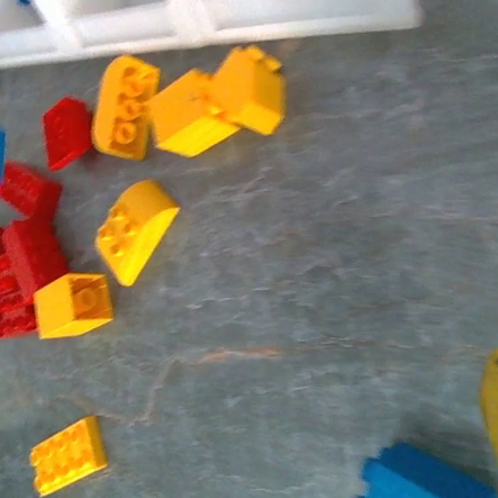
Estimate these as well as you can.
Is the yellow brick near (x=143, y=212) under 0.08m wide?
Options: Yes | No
Yes
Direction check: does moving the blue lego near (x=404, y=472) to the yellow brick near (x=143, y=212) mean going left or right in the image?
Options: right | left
left
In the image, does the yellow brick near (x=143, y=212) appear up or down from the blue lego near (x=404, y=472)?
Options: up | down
up
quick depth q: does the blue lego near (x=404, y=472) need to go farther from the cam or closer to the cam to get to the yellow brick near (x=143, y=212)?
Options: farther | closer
farther
